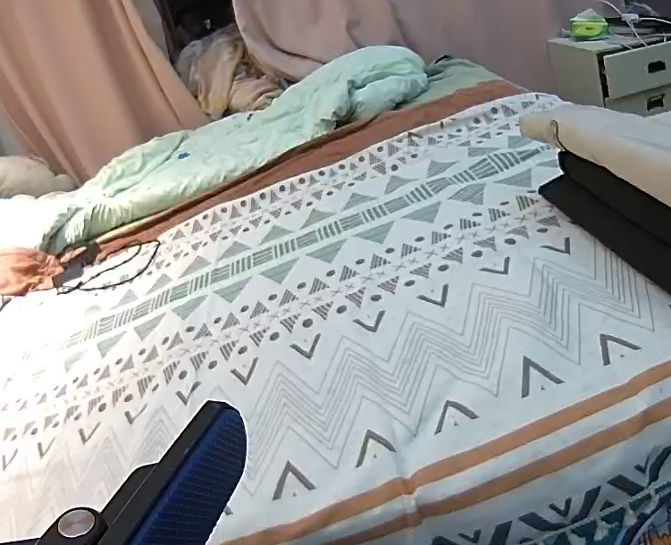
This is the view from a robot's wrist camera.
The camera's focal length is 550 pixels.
**Question:** Which sits closer to the camera, pixel (169, 150) or the nightstand seen at (635, 67), in this frame?
A. pixel (169, 150)
B. the nightstand seen at (635, 67)
**Answer:** B. the nightstand seen at (635, 67)

**Question:** Which sits closer to the camera, pixel (374, 494) or pixel (96, 392), in this frame?
A. pixel (374, 494)
B. pixel (96, 392)
**Answer:** A. pixel (374, 494)

**Question:** Which sits closer to the camera, pixel (46, 524) or pixel (89, 77), in this frame?
A. pixel (46, 524)
B. pixel (89, 77)
**Answer:** A. pixel (46, 524)

**Question:** Which sits closer to the camera, pixel (465, 244) or pixel (542, 50), in this frame?
A. pixel (465, 244)
B. pixel (542, 50)
**Answer:** A. pixel (465, 244)

**Question:** I'm wondering how far pixel (374, 494) is from the nightstand seen at (635, 67).
A. 983 mm
B. 1643 mm
**Answer:** B. 1643 mm

**Question:** How far off is pixel (542, 50) from pixel (169, 150)?
A. 2861 mm
B. 1392 mm
C. 5880 mm
D. 677 mm
**Answer:** B. 1392 mm

**Question:** What distance separates pixel (465, 244) from pixel (89, 77)?
A. 1724 mm
B. 9223 mm
C. 3015 mm
D. 5274 mm
**Answer:** A. 1724 mm

**Question:** Can you estimate how far pixel (46, 524) is from pixel (96, 392)?
A. 506 mm
B. 249 mm
**Answer:** B. 249 mm

